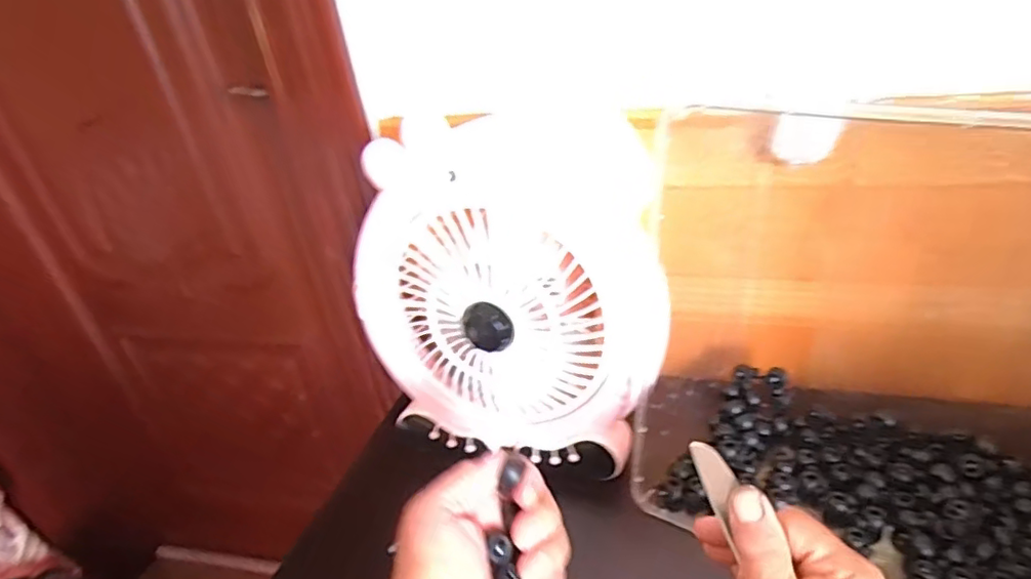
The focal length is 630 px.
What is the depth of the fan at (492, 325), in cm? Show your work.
Edge pixels: (452, 129), (452, 448)
Physical size ≈ 24.4 cm
Size in pixels = 448 - 129 = 319 px
Depth = focal length * physical size / size in pixels = 630 * 24.4 / 319 = 48.2 cm
